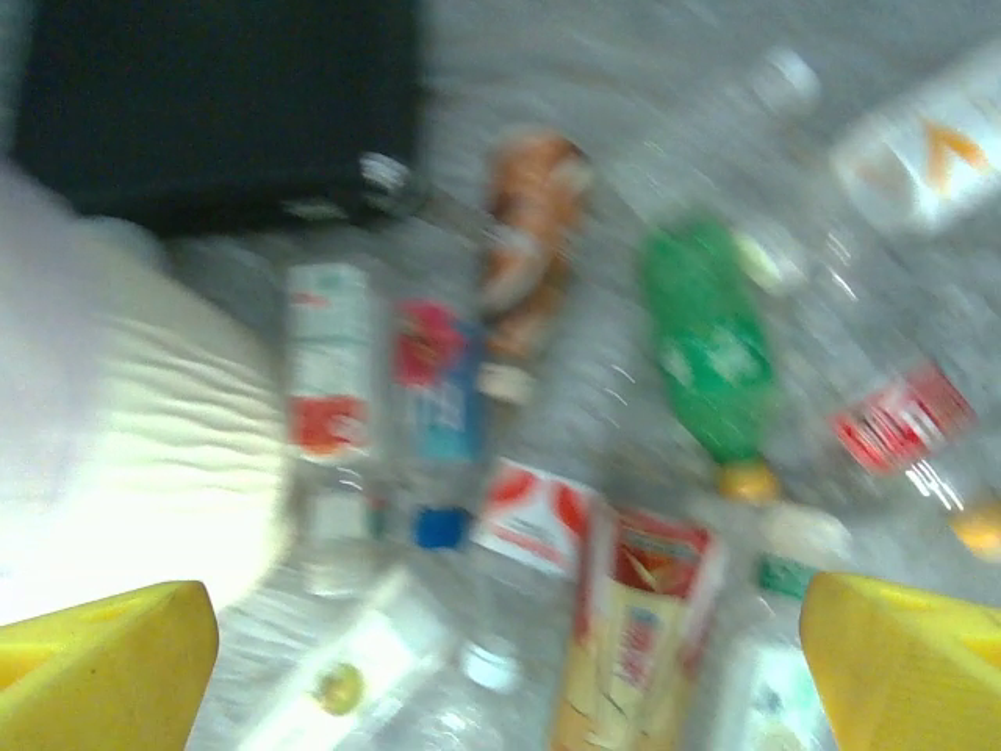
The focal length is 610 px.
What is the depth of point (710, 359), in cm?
32.8
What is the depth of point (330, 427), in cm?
35.3
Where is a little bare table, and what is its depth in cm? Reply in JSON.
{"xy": [627, 188], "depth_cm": 41.5}
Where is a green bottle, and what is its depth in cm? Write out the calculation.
Position in the image: (713, 351)
Endpoints: (682, 220), (746, 499)
Apparent span = sqrt((746 - 682)^2 + (499 - 220)^2) = 286 px
Physical span ≈ 16.4 cm
Distance = focal length * physical span / apparent span = 610 * 16.4 / 286 = 35.0 cm
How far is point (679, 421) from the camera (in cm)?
38.1
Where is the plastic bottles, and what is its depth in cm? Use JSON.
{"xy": [430, 393], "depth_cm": 35.8}
